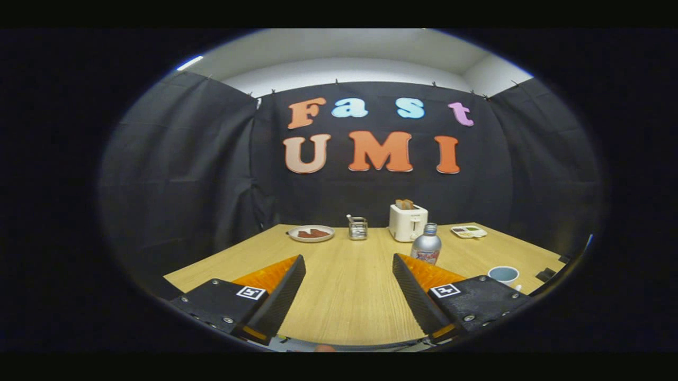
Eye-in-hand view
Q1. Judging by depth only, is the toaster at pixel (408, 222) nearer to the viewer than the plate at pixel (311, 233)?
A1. yep

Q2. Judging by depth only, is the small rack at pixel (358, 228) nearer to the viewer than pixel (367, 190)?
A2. yep

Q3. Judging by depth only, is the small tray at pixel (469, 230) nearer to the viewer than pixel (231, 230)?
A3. yep

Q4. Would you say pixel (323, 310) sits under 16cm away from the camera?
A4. nope

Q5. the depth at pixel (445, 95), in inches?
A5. 31.2in

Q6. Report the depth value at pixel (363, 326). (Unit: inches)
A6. 8.9in

